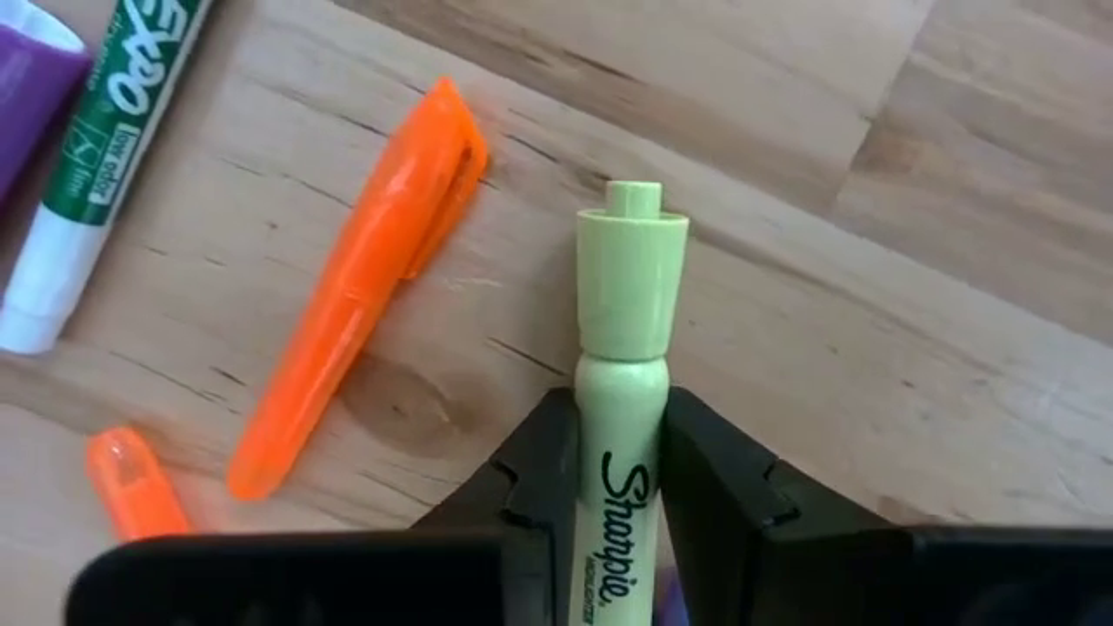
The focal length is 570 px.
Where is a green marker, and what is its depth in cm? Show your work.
Position in the image: (632, 237)
Edges: (577, 403), (664, 405)
Span in the image = sqrt((664 - 577)^2 + (405 - 403)^2) = 87 px
Real span: about 1.4 cm
Depth = focal length * real span / span in the image = 570 * 1.4 / 87 = 9.2 cm
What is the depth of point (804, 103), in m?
0.097
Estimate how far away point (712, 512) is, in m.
0.072
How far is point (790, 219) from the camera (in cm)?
10.2
